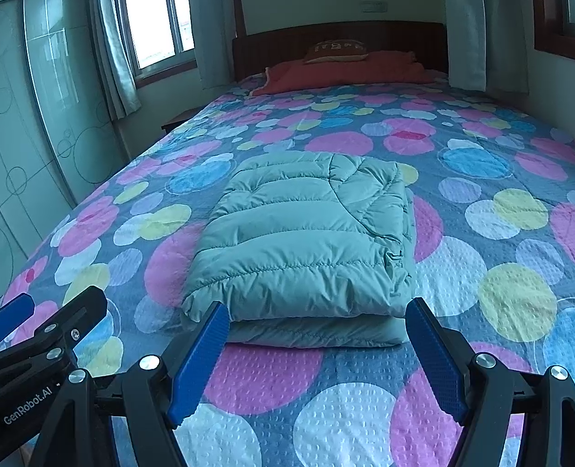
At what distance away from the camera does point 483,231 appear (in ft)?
1.03

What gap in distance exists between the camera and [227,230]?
11.25 inches

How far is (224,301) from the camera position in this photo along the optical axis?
8.68 inches

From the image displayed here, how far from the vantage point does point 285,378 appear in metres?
0.22

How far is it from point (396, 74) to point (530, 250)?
1.30m

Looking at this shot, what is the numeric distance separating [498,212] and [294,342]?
0.34m

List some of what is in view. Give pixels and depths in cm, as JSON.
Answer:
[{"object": "folded jacket", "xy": [301, 241], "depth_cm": 23.5}, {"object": "bed", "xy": [521, 292], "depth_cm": 22.7}]

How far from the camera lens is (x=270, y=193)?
12.53 inches

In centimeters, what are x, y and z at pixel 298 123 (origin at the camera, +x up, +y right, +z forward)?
(32.6, 2.8, 79.5)

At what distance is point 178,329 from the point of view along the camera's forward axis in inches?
11.44

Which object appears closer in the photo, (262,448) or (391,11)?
(262,448)

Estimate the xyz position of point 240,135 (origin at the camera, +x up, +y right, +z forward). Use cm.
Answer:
(29.2, -14.6, 80.6)

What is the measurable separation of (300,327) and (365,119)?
66.8cm

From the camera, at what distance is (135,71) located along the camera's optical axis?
6.467ft

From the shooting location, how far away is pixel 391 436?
0.16 meters

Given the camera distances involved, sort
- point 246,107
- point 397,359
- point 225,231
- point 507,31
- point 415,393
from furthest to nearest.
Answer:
point 246,107 > point 507,31 > point 225,231 > point 397,359 > point 415,393

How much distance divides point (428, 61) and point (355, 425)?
1.98 meters

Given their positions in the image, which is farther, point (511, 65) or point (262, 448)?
point (511, 65)
